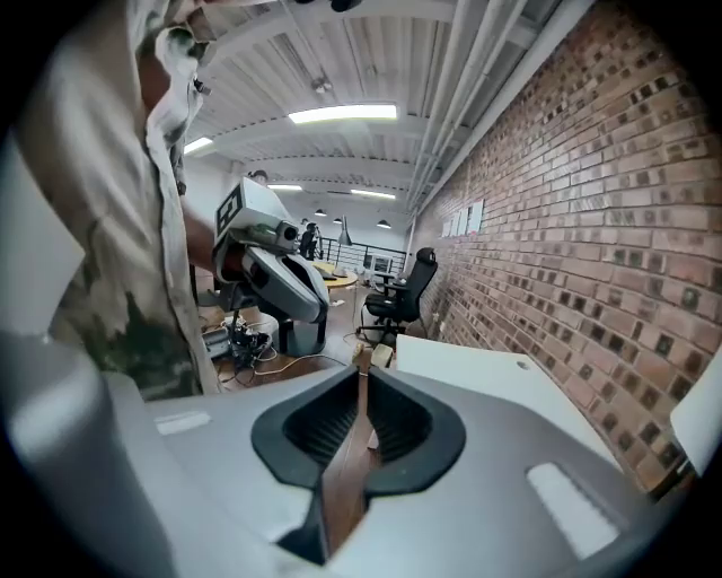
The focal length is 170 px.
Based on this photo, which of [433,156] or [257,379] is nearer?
[257,379]

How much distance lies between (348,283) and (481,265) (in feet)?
3.272

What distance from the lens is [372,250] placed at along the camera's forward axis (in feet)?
16.361

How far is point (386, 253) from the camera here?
194.70 inches

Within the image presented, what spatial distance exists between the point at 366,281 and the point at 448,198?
8.605 feet

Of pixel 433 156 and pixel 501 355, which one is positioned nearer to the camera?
pixel 501 355

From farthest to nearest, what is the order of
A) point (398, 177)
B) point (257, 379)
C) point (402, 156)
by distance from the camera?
point (398, 177) > point (402, 156) > point (257, 379)

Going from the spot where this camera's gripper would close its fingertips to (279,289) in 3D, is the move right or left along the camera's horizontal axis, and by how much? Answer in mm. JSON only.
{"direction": "left", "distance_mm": 72}

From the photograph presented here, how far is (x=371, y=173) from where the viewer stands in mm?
3405

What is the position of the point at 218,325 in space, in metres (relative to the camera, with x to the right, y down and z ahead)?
(-1.521, 0.441, 1.440)

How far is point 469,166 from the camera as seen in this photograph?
144.2 cm

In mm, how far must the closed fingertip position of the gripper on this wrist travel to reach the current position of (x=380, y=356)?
1493

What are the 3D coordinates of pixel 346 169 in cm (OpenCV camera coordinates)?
(-37.6, -260.4, 346.2)

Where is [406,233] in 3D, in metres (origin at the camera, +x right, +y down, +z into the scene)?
(1.244, -1.452, 4.692)

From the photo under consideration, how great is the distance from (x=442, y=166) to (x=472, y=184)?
75.80 inches

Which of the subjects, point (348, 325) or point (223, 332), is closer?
point (223, 332)

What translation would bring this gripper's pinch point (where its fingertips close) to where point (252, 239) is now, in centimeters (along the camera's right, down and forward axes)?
(-11.1, -10.0, 5.3)

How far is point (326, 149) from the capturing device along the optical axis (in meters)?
3.055

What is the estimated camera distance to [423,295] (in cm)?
270.0

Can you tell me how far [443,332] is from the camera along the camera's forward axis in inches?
60.64

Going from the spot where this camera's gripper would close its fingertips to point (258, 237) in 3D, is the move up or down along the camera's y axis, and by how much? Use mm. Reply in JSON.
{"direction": "up", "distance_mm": 103}

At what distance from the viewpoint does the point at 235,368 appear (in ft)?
3.448

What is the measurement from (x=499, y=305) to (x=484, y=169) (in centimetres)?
119.1

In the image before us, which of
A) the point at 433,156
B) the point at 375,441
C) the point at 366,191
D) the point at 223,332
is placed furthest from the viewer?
the point at 366,191

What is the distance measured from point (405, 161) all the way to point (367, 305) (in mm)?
3250

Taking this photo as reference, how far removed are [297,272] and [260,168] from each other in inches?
216.98

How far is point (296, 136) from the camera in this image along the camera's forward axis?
2533 mm
